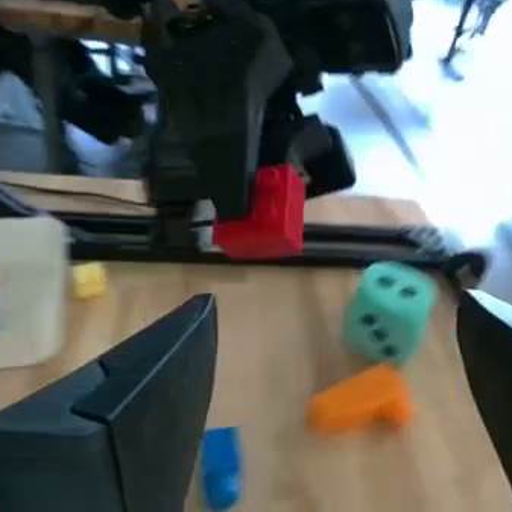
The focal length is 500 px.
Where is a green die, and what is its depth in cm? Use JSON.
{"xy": [392, 300], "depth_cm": 51.9}
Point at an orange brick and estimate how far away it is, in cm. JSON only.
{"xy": [366, 398], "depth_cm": 47.1}
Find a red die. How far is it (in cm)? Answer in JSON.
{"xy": [265, 236], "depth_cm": 18.9}
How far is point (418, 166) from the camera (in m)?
2.831
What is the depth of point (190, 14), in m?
0.199
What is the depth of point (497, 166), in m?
3.032
